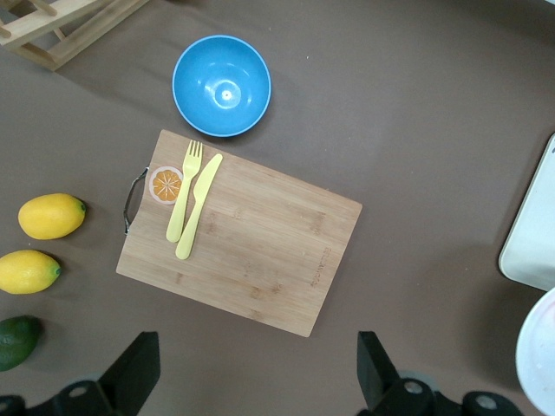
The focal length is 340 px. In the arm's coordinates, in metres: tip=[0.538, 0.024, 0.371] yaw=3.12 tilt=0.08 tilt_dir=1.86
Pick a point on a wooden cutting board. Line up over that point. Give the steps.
Wooden cutting board: pixel (274, 231)
Where the gripper would land: (267, 212)
Gap right in the picture ~ 0.010 m
Gap up in the picture ~ -0.031 m
Picture right, in the arm's axes = (cos(yaw), sin(yaw)) = (cos(3.12), sin(3.12)) = (-1.000, 0.022)
Picture up, in the arm's axes = (-sin(yaw), cos(yaw)) = (-0.022, -1.000)
Move = gap right * picture right + gap up * picture up = 0.010 * (-1.000, 0.022) + (-0.031) * (-0.022, -1.000) = (-0.009, 0.031) m
Target = tip + move = (0.538, 0.024) + (-0.009, 0.031) = (0.529, 0.055) m
Length of the move = sqrt((-0.009)**2 + 0.031**2) = 0.032 m
Lined up before the move (within 0.02 m)? 0.032 >= 0.02, so no
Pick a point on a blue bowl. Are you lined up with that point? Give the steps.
Blue bowl: pixel (222, 84)
Where the gripper would land: (267, 212)
Gap right in the picture ~ -0.062 m
Gap up in the picture ~ 0.195 m
Picture right, in the arm's axes = (cos(yaw), sin(yaw)) = (cos(3.12), sin(3.12)) = (-1.000, 0.022)
Picture up, in the arm's axes = (-sin(yaw), cos(yaw)) = (-0.022, -1.000)
Move = gap right * picture right + gap up * picture up = -0.062 * (-1.000, 0.022) + 0.195 * (-0.022, -1.000) = (0.058, -0.196) m
Target = tip + move = (0.538, 0.024) + (0.058, -0.196) = (0.596, -0.172) m
Length of the move = sqrt(0.058**2 + (-0.196)**2) = 0.204 m
Lined up (within 0.02 m)? 0.204 >= 0.02, so no
